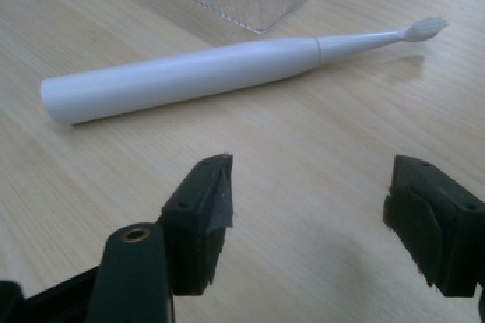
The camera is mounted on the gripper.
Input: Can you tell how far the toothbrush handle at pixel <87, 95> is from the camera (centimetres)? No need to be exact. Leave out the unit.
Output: 16
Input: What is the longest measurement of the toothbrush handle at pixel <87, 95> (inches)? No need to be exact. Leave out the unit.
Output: 6
